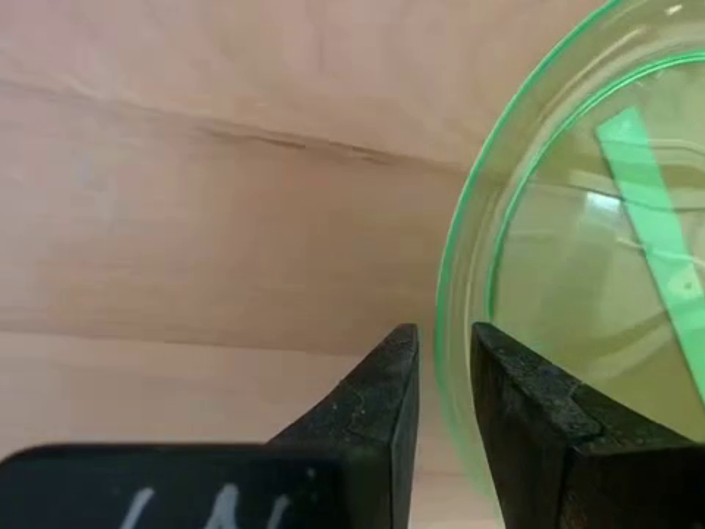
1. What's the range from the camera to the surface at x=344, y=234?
Roughly 0.109 m
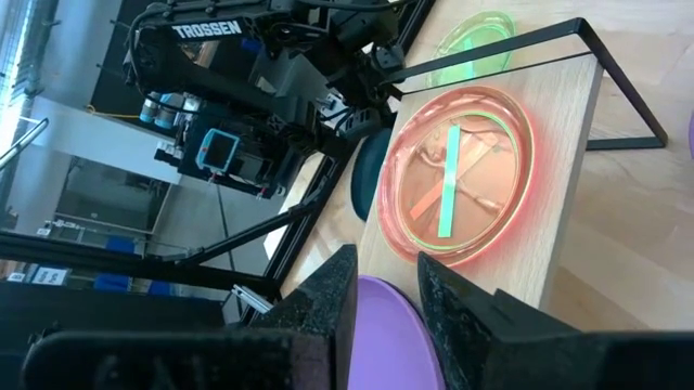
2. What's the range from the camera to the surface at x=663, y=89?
Roughly 0.319 m
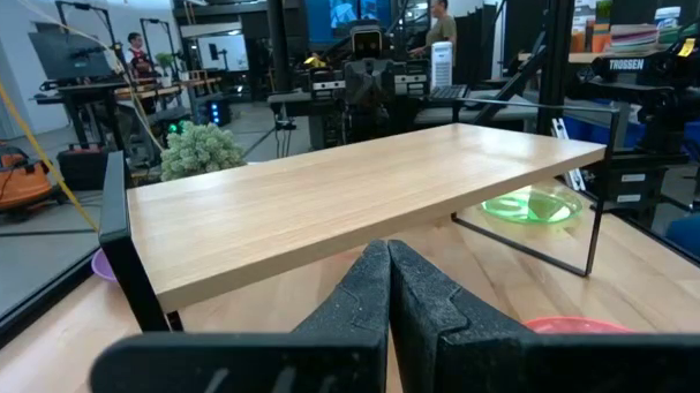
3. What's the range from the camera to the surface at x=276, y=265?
Roughly 0.203 m
